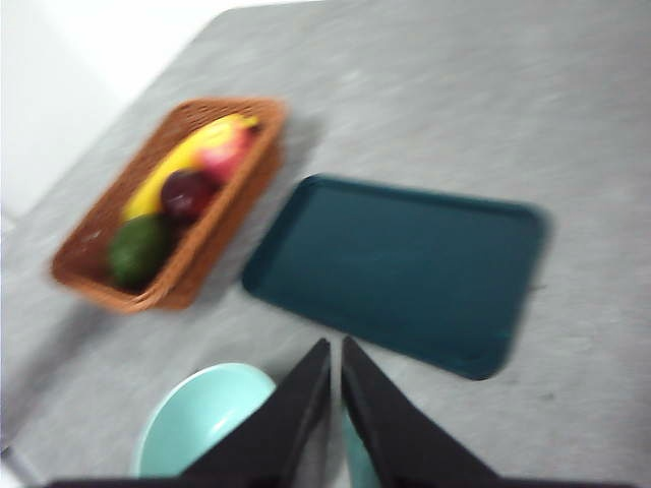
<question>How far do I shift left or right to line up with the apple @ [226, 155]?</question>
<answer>left 12.1 centimetres</answer>
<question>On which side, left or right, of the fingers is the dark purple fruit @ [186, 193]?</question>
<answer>left</answer>
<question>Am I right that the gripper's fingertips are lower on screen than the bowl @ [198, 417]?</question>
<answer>no</answer>
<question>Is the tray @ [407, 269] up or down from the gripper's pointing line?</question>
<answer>down</answer>
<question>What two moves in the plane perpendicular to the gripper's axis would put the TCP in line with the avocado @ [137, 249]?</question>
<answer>left 20.5 centimetres / down 11.0 centimetres</answer>
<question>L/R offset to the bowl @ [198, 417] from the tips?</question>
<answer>left 11.0 centimetres</answer>
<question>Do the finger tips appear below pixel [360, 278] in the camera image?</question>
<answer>yes</answer>
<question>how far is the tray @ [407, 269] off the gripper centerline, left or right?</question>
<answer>right 6.6 centimetres</answer>
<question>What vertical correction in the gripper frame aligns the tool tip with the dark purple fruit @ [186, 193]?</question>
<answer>down 6.0 centimetres</answer>
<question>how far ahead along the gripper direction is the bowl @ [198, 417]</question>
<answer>around 19.4 centimetres</answer>
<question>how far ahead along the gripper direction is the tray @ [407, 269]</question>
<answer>around 26.8 centimetres</answer>
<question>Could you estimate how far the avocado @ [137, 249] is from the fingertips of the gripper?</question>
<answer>around 41.5 centimetres</answer>
